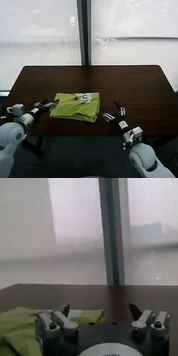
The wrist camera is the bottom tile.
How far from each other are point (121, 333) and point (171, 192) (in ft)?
2.083

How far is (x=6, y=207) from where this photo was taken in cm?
85.9

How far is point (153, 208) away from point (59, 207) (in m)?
0.418

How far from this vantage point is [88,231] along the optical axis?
0.719 meters

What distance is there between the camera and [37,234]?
822 millimetres

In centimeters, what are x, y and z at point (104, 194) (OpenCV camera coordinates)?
(6.5, -30.1, 65.4)

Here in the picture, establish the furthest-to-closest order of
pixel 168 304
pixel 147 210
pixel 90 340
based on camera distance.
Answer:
pixel 147 210, pixel 168 304, pixel 90 340

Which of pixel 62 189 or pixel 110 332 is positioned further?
pixel 62 189

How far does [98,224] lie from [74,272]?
0.831ft

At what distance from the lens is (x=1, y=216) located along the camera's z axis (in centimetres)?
88.1

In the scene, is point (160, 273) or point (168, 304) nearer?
point (168, 304)

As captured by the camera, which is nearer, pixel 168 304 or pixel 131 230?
pixel 168 304

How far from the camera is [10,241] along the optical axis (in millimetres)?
897

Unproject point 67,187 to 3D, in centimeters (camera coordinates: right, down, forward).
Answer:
(-9.5, -35.9, 71.7)

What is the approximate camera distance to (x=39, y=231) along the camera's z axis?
0.814 metres

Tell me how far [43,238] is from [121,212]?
41.1 cm

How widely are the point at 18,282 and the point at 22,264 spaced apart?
11.2 centimetres

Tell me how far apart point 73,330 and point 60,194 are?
0.734 metres

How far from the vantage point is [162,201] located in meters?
0.601

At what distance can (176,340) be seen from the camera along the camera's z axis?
0.290m

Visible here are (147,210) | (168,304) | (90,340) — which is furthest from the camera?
(147,210)

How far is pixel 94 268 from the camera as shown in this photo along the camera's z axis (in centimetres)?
73.9

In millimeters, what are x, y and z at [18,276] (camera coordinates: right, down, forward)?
(-399, 51, 901)
